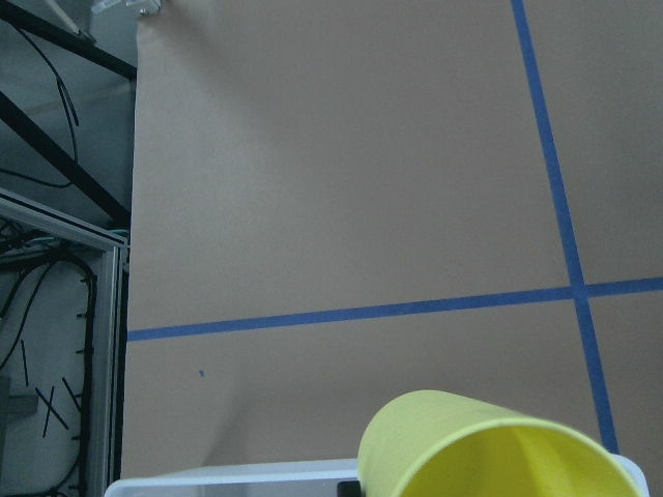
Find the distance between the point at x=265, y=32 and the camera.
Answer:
49.6 centimeters
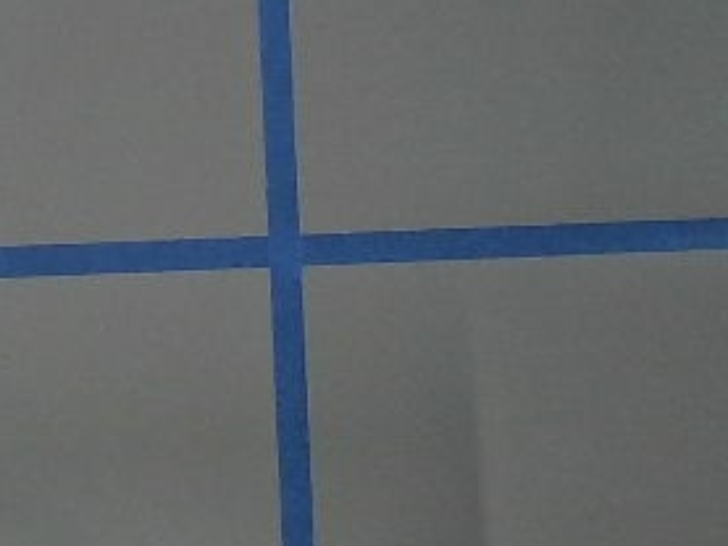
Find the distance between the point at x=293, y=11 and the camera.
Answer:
38.5 centimeters
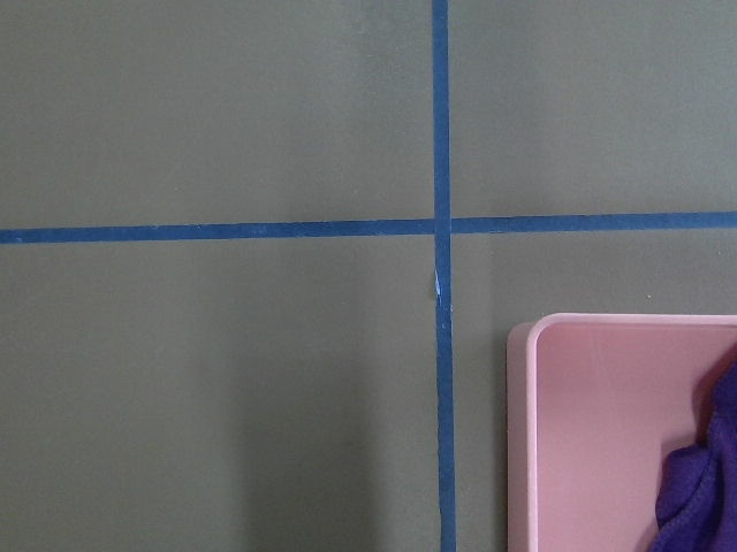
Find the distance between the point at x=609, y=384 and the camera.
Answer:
33.0 centimeters
